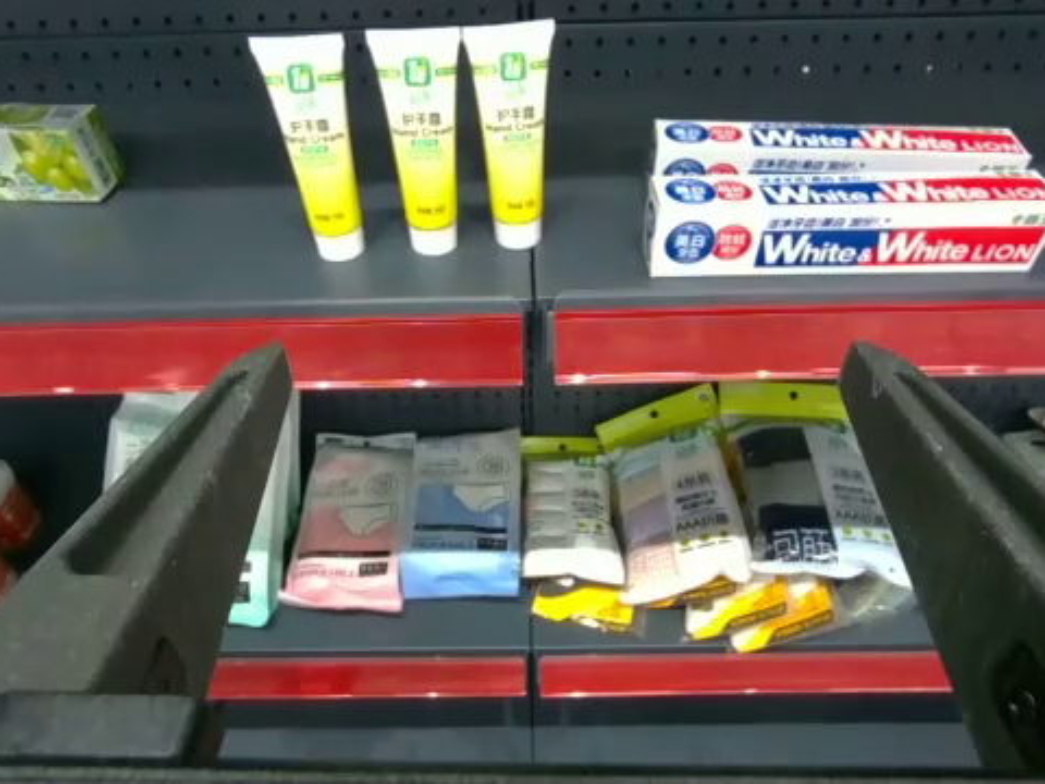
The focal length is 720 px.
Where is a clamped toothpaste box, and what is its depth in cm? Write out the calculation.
Pixel: (782, 225)
Edge pixels: (855, 176), (857, 271)
Apparent size = √((857 − 855)² + (271 − 176)²) = 95 px
True size ≈ 5.0 cm
Depth = focal length × true size ÷ apparent size = 720 × 5.0 ÷ 95 = 37.9 cm
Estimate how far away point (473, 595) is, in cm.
71.8
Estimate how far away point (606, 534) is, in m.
0.724
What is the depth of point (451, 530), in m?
0.725
